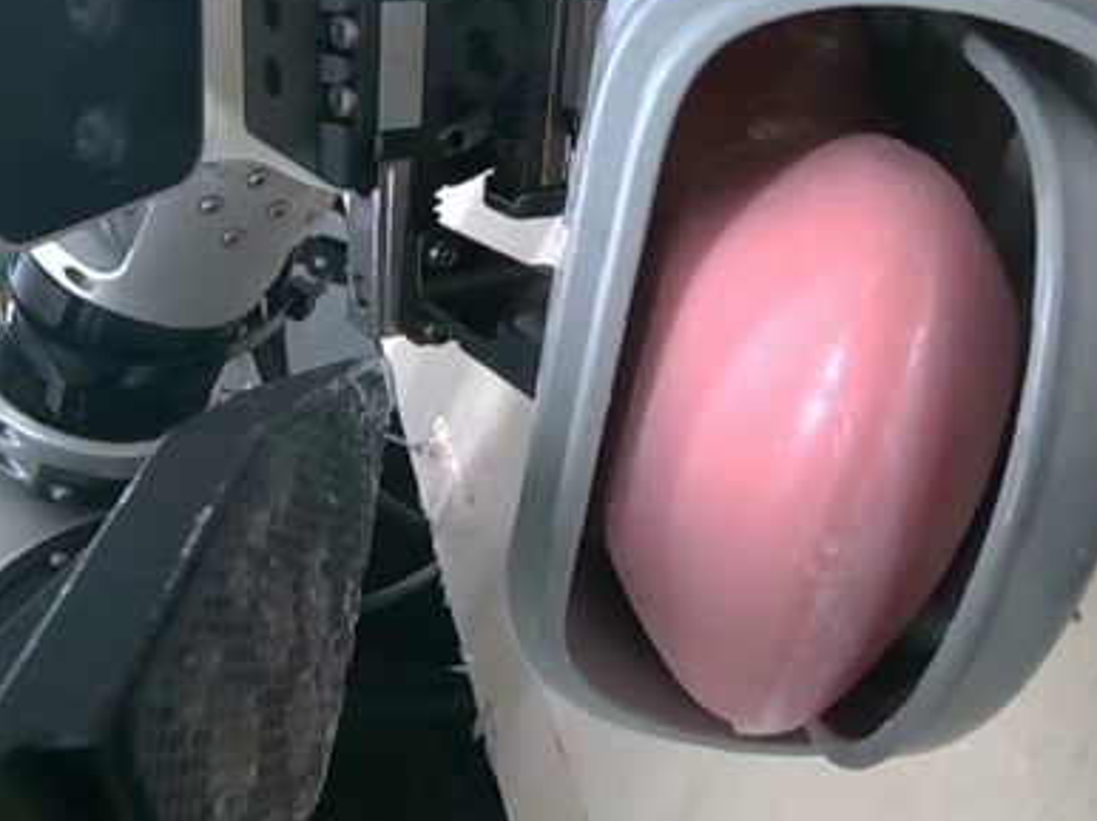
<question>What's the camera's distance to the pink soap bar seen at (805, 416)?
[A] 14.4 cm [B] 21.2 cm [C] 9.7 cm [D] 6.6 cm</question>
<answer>[D] 6.6 cm</answer>
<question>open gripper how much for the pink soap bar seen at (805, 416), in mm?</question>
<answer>24 mm</answer>
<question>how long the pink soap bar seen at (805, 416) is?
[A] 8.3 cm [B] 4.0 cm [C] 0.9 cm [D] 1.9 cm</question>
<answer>[B] 4.0 cm</answer>
